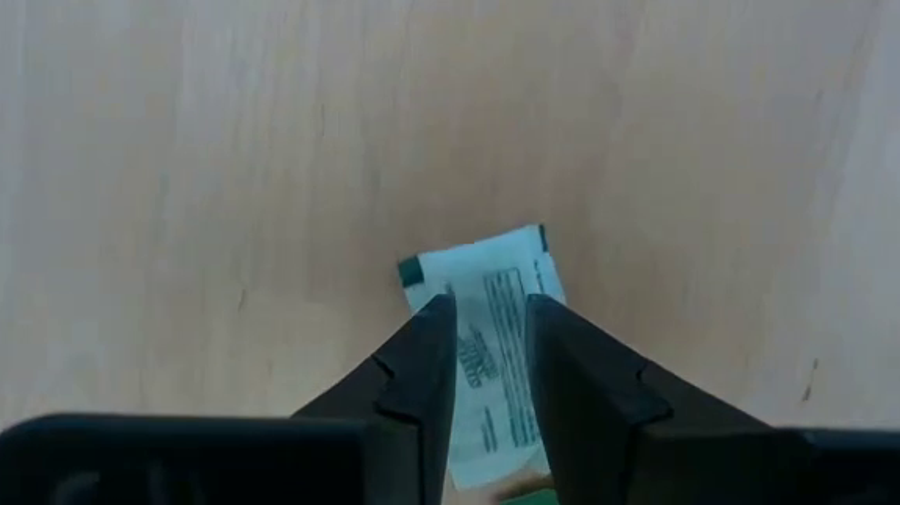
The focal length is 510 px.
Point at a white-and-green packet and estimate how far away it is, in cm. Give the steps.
Location: (482, 282)
Endpoints: (471, 244), (527, 467)
Apparent size = sqrt((527 - 471)**2 + (467 - 244)**2) = 230 px
True size ~ 5.4 cm
Distance from the camera = focal length * true size / apparent size = 510 * 5.4 / 230 = 12.0 cm
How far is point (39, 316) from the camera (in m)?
0.12
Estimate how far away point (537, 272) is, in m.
0.11
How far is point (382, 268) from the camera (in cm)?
11.6
